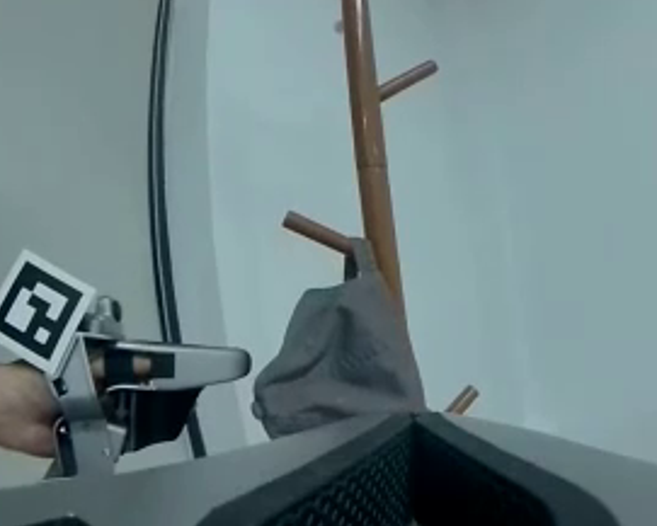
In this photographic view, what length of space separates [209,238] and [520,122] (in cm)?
104.8

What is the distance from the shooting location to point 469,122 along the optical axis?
3.979 feet

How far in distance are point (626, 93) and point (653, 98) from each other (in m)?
0.09

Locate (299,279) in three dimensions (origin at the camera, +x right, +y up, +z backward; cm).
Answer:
(-6.0, -3.5, -76.7)

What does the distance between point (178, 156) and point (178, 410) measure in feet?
1.91

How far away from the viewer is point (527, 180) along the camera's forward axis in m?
1.09

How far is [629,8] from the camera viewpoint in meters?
0.73

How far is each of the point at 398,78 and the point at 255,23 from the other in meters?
0.52

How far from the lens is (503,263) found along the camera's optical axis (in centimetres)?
118.0

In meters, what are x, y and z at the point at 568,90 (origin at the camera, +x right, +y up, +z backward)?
(0.761, 0.566, -0.938)

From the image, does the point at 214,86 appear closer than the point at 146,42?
Yes

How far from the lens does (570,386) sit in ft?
3.47

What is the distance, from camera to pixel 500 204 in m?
1.17

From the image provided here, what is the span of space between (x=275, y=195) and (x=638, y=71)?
1.12m

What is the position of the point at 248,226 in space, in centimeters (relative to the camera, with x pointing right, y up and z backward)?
(-15.0, 6.6, -69.9)

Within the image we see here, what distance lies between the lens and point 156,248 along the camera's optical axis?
807mm

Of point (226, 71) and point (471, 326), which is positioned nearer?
point (226, 71)

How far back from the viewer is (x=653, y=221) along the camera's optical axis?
805 mm

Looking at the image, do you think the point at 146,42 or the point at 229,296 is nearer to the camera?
the point at 229,296

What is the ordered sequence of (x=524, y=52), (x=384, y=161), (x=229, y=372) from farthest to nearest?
1. (x=524, y=52)
2. (x=384, y=161)
3. (x=229, y=372)

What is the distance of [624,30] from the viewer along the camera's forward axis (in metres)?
0.76

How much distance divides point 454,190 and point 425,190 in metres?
0.18

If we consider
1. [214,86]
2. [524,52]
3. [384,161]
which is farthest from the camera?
[524,52]
